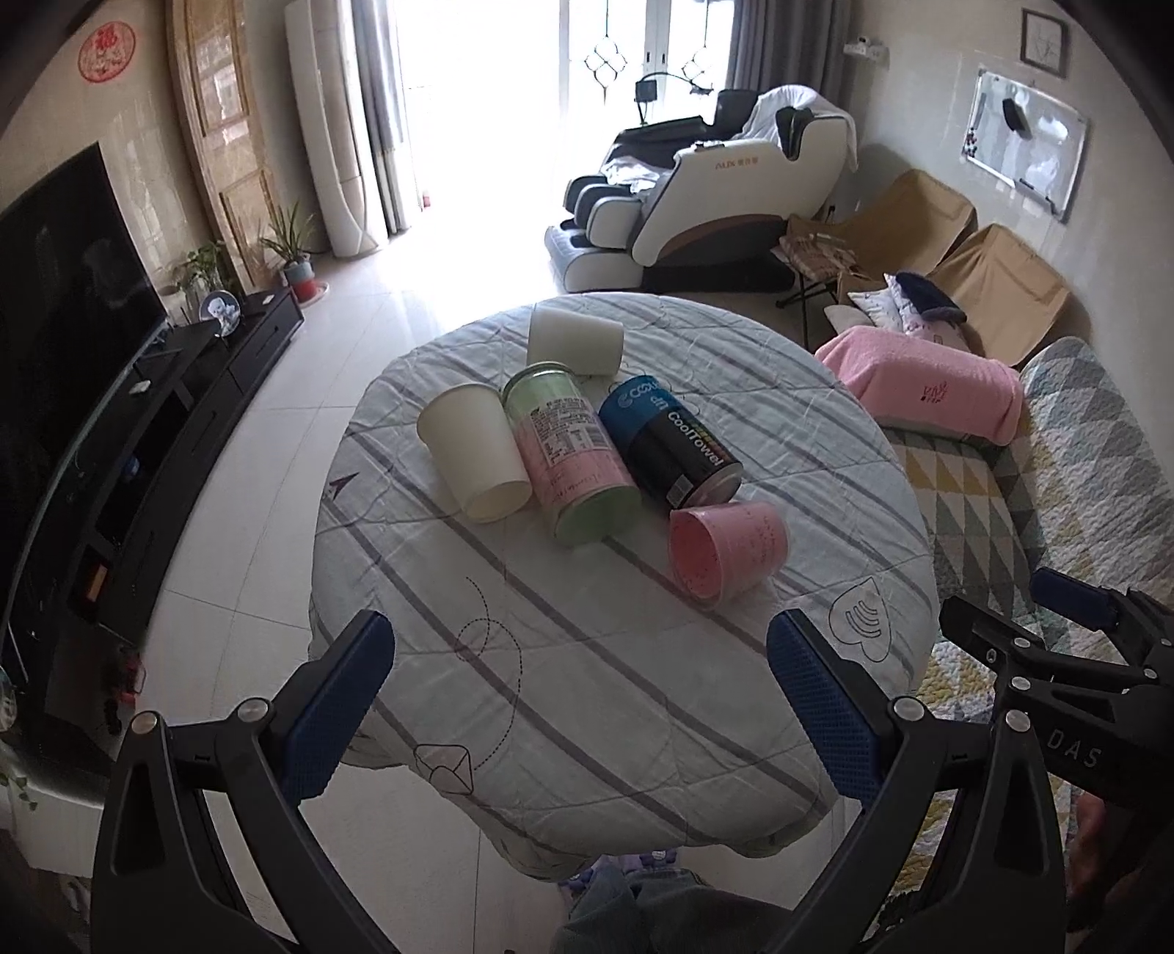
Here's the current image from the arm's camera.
direction to move the pink cup near x=723, y=548 to reach the white paper cup near x=462, y=425, left or right: left
direction to move the blue-black can near x=670, y=452 to reach the white paper cup near x=462, y=425, left or right: left
The pink cup near x=723, y=548 is the target; the vertical direction the striped cloth near x=588, y=713 needs to travel in the image is up.
Vertical direction of the blue-black can near x=670, y=452 from the striped cloth near x=588, y=713 in the frame: up
The white paper cup near x=462, y=425 is the target; the vertical direction the striped cloth near x=588, y=713 needs to travel in the image is up.
